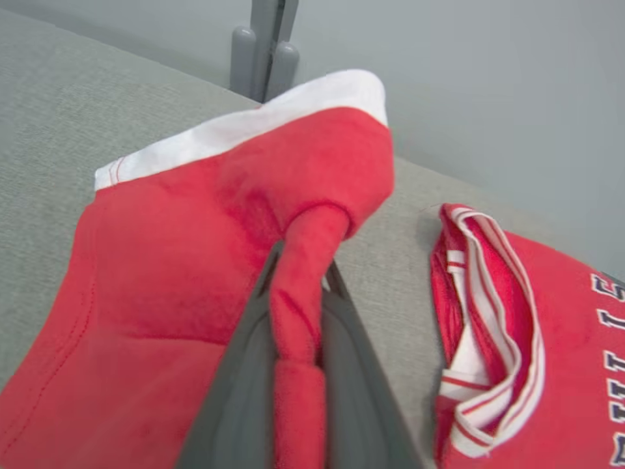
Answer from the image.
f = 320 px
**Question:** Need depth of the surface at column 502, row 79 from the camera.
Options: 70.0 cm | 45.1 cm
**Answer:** 45.1 cm

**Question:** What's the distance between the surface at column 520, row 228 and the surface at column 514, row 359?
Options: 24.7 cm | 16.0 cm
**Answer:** 16.0 cm

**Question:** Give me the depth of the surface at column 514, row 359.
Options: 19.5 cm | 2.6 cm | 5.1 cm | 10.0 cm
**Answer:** 19.5 cm

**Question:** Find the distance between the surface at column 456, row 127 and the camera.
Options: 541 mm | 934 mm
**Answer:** 541 mm

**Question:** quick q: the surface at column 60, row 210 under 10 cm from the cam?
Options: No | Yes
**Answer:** No

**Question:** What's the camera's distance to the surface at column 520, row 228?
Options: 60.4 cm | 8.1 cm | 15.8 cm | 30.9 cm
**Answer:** 30.9 cm

